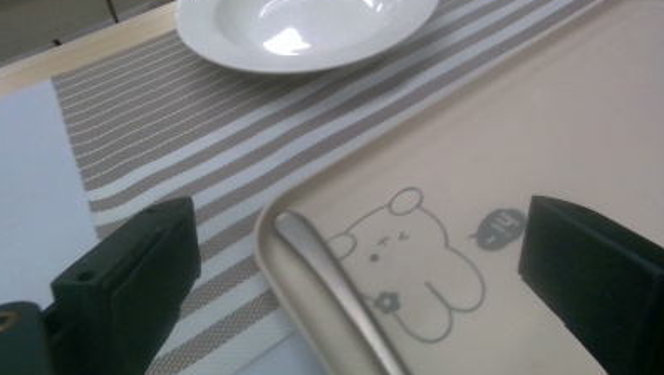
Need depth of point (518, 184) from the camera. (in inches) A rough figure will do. Approximately 8 in.
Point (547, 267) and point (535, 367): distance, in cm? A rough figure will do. 10 cm or so.
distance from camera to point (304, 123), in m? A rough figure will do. 0.25 m or so.
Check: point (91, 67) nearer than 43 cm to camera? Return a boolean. True
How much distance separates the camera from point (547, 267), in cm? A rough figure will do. Estimated at 9 cm.
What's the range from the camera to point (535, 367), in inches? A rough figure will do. The depth is 6 in.
